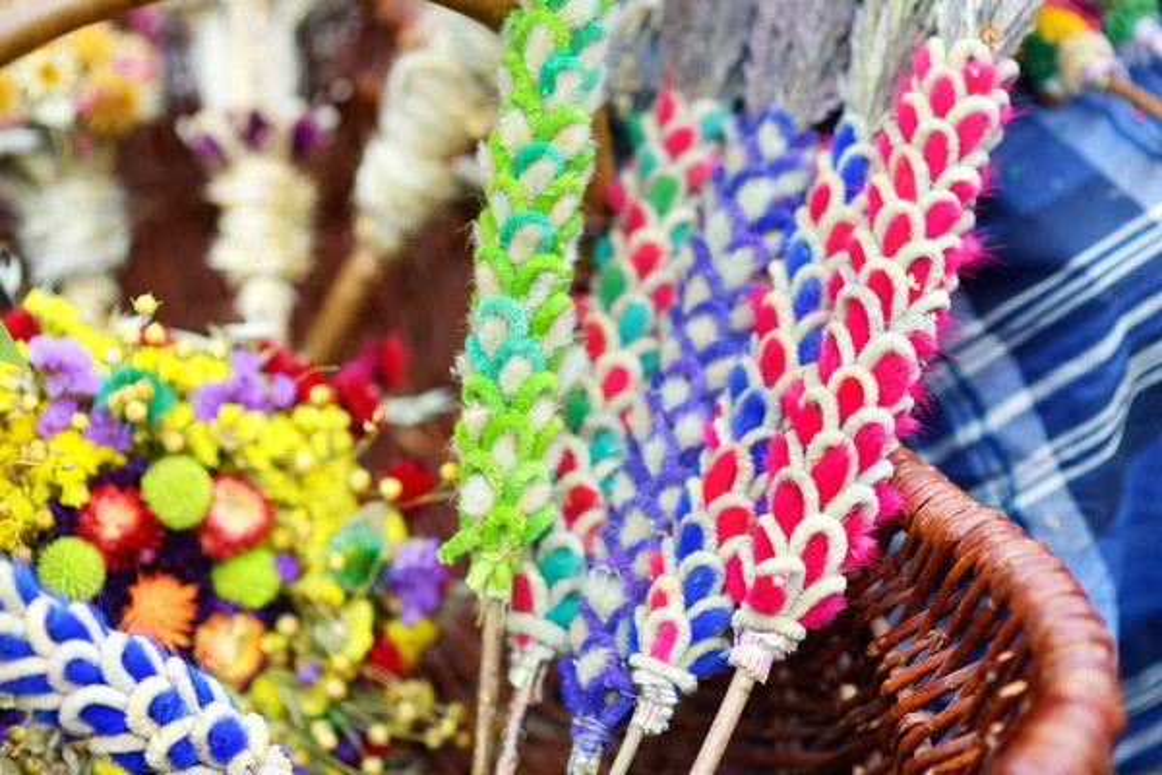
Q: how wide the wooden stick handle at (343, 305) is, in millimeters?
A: 16 mm.
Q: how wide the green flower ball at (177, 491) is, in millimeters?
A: 25 mm.
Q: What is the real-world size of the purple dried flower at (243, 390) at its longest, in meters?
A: 0.036 m.
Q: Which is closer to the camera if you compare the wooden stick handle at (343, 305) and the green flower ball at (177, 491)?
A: The green flower ball.
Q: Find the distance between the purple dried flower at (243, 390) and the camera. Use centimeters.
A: 59.2 cm.
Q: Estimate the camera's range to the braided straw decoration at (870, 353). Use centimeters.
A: 52.7 cm.
